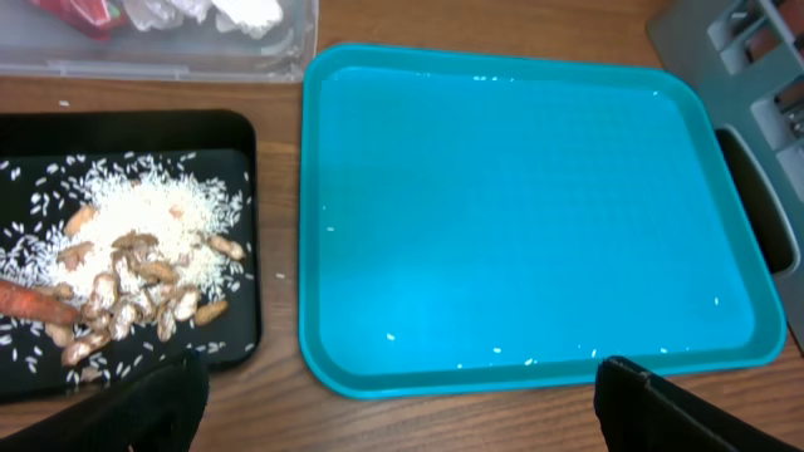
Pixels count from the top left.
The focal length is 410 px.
### Along the tool's pointing axis, how far past the tip is the carrot?
(A) 133 mm
(B) 200 mm
A

### Where's the black tray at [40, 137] relative to you, gripper frame, all three ways?
(A) 258 mm to the right; 3 mm up; 214 mm forward
(B) 258 mm to the left; 3 mm up; 214 mm forward
B

### Lateral shift needed to align the end effector with the carrot?
(A) 233 mm to the left
(B) 233 mm to the right
A

